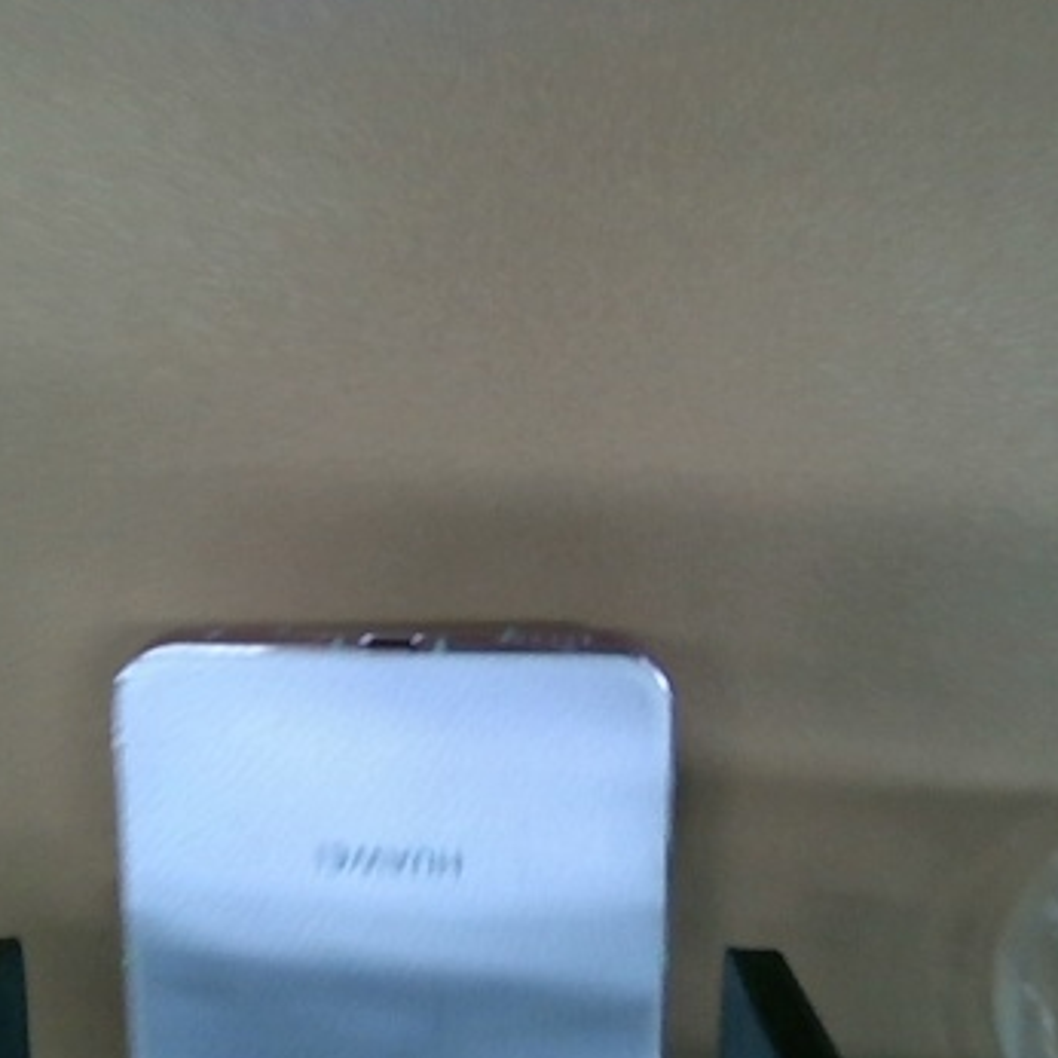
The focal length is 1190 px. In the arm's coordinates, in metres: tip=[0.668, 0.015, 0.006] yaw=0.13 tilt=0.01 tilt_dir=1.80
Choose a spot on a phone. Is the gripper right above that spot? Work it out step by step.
Phone: pixel (399, 833)
Spot straight below the gripper: (385, 976)
Gap right in the picture ~ 0.002 m
Gap up in the picture ~ 0.022 m
Picture right, in the arm's axes = (cos(yaw), sin(yaw)) = (cos(0.13), sin(0.13)) = (0.992, 0.130)
Picture up, in the arm's axes = (-sin(yaw), cos(yaw)) = (-0.130, 0.992)
Move = gap right * picture right + gap up * picture up = 0.002 * (0.992, 0.130) + 0.022 * (-0.130, 0.992) = (-0.001, 0.022) m
Goal = tip + move = (0.668, 0.015) + (-0.001, 0.022) = (0.667, 0.037) m
Distance to move = sqrt((-0.001)**2 + 0.022**2) = 0.022 m
Lined up (within 0.02 m)? 0.022 >= 0.02, so no
